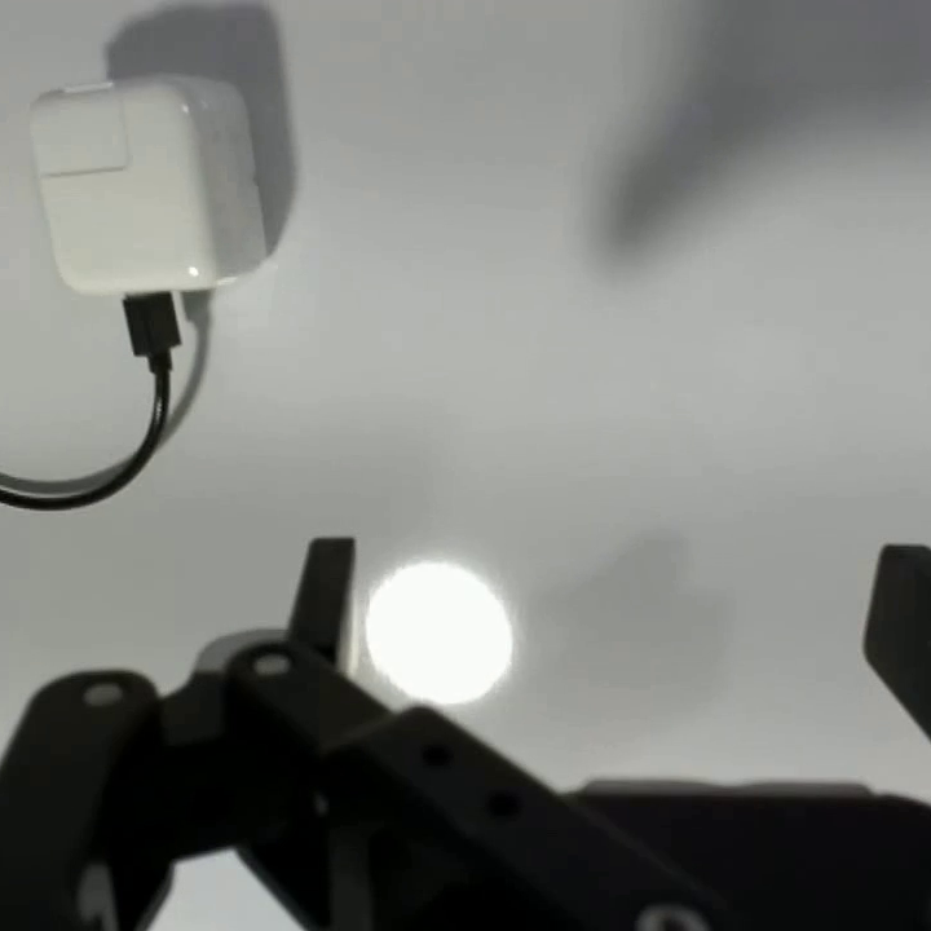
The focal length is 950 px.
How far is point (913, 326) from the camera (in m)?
0.195
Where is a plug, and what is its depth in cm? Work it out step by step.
Pixel: (141, 144)
Edges: (41, 201), (254, 172)
Size in pixels = √((254 - 41)² + (201 - 172)²) = 215 px
Real size ≈ 4.9 cm
Distance = focal length · real size / size in pixels = 950 · 4.9 / 215 = 21.7 cm
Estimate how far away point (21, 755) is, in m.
0.097
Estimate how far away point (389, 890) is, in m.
0.100
